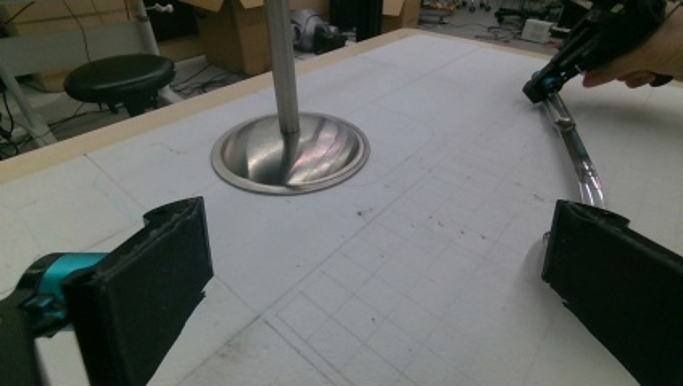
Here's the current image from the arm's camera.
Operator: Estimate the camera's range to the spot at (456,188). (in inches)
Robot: 11.5 inches.
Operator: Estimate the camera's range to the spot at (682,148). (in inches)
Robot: 13.8 inches.
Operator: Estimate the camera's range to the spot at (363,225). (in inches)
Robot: 10.1 inches.
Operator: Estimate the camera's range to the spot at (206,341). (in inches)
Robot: 7.3 inches.
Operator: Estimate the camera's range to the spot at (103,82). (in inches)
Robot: 39.4 inches.
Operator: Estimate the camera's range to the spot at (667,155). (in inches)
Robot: 13.4 inches.
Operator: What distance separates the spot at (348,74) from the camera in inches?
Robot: 19.6 inches.
